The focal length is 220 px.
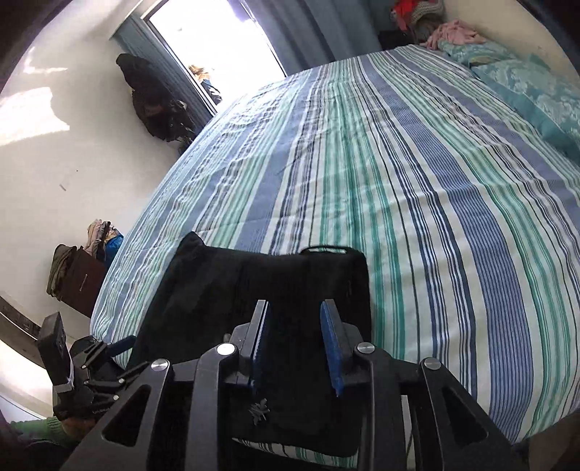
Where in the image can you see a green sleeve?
(44, 429)

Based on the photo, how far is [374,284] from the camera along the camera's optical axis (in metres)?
0.223

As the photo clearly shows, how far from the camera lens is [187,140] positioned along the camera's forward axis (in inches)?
86.17

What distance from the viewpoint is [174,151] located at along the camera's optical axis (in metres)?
2.310

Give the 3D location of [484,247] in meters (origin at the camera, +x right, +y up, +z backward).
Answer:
(0.212, 0.002, -0.179)

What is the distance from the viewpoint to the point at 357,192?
324 millimetres

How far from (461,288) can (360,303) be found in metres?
0.111

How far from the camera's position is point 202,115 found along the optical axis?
7.340 ft

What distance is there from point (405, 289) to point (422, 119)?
0.422 meters

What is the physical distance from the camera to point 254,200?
0.421 meters

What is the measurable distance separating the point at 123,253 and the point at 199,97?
2.438 m

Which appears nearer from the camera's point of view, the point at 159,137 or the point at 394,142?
the point at 394,142

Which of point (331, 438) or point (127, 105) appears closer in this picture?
point (331, 438)

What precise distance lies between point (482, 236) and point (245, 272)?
27.3 cm

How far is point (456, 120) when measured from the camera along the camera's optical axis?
328 mm

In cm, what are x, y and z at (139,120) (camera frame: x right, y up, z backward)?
(-175.5, 147.0, -178.7)

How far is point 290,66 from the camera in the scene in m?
1.689

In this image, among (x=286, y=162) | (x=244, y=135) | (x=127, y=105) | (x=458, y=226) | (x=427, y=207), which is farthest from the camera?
(x=127, y=105)
